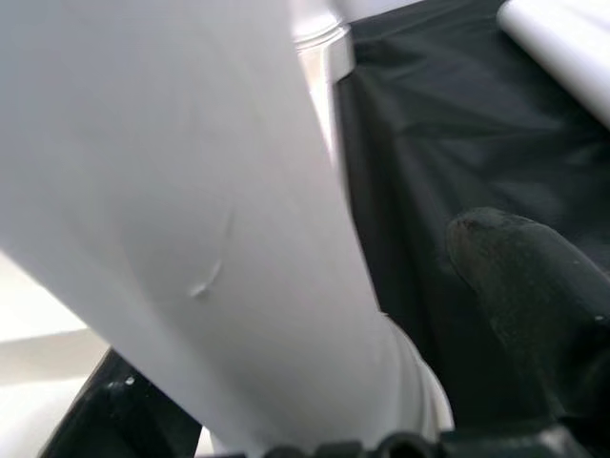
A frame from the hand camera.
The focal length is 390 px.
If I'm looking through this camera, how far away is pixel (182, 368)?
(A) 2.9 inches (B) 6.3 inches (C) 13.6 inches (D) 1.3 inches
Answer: A
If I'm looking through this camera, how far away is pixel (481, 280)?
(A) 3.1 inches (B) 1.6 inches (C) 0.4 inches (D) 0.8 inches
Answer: A
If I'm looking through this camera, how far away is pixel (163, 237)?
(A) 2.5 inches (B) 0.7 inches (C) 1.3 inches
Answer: A
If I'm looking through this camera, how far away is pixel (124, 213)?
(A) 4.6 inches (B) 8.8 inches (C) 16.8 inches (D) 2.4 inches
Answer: D
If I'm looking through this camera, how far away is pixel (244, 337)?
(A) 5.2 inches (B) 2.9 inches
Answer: B
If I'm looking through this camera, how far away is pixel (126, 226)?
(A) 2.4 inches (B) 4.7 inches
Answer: A
